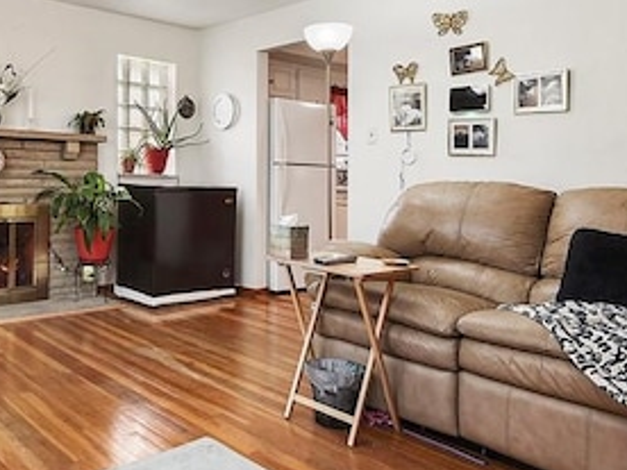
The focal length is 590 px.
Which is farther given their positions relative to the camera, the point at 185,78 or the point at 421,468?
the point at 185,78

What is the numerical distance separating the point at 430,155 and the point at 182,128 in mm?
2546

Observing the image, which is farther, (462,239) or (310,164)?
(310,164)

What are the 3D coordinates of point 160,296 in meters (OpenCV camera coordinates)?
(-1.28, 0.50, 4.68)

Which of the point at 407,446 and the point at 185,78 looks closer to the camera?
the point at 407,446

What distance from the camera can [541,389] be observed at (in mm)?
2423

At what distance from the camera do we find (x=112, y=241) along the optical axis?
4.85m

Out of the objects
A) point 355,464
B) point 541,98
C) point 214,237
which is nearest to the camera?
point 355,464

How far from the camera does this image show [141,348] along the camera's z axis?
3597 millimetres

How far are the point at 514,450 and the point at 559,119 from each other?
2030 mm

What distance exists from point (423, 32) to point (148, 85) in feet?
8.55

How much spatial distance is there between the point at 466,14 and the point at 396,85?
63cm

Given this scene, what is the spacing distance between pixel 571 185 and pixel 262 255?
2.59 m

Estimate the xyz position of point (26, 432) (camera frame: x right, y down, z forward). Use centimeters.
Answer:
(-120, 83, 231)

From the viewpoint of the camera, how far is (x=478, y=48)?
3960 millimetres

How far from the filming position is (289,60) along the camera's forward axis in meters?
5.85

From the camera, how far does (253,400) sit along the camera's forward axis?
2938mm

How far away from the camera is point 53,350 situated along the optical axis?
3.38 metres

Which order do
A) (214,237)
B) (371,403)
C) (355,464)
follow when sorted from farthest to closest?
(214,237) → (371,403) → (355,464)

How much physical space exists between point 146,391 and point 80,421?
0.46 m

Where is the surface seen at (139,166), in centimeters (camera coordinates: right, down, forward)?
(-164, -64, 522)

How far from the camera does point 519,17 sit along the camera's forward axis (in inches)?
151

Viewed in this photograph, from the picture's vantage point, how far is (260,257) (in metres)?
5.46
